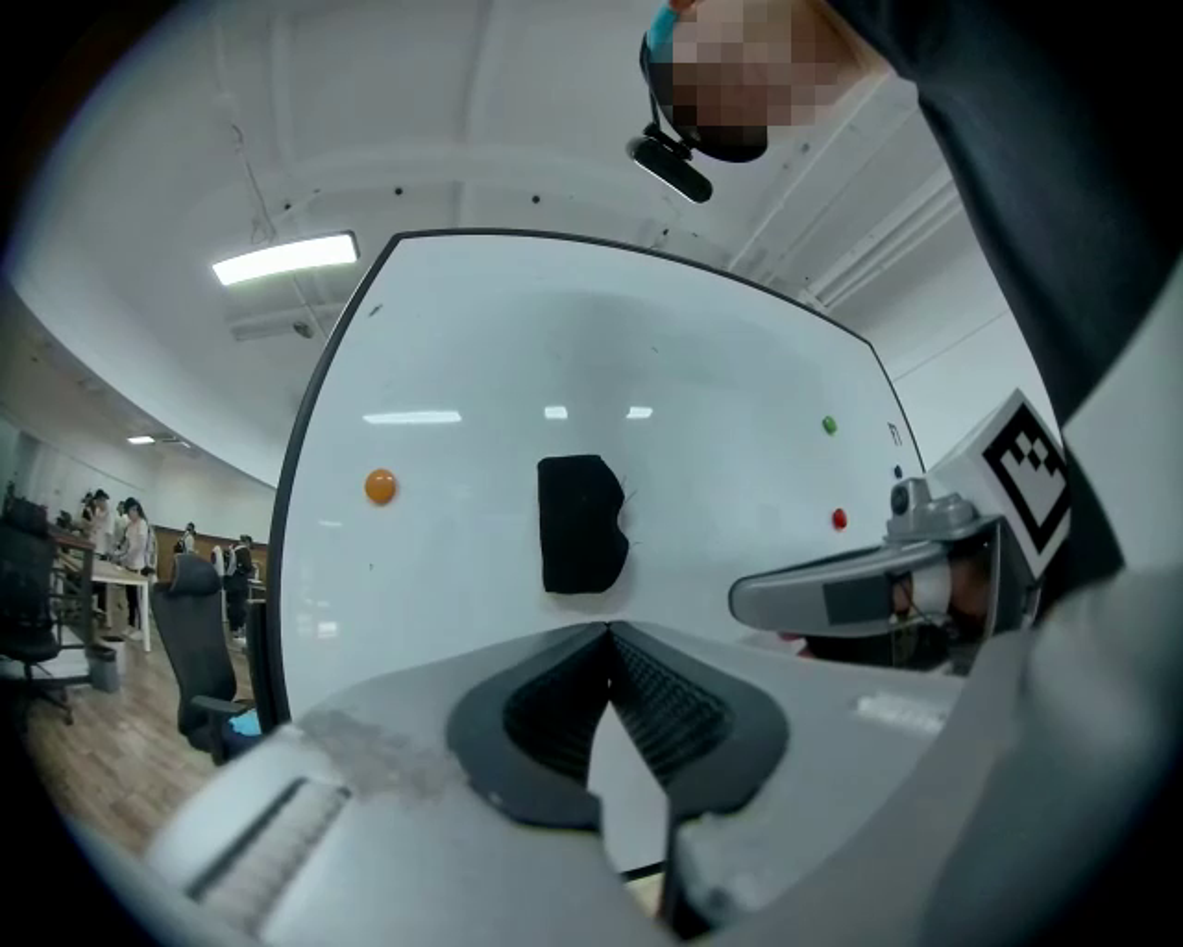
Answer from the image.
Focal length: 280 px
Let's figure out how wide the item @ (581, 526) is. [inches] Tell me briefly. 2.7 inches wide.
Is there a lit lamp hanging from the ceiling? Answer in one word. Yes
How long would the item @ (581, 526) be if I held it up to a ruler (inches)? Tell me briefly. It measures roughly 4.8 inches.
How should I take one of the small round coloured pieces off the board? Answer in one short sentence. Grip it by its sides and pull it gently away from the board.
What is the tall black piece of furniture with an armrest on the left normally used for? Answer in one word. Sitting
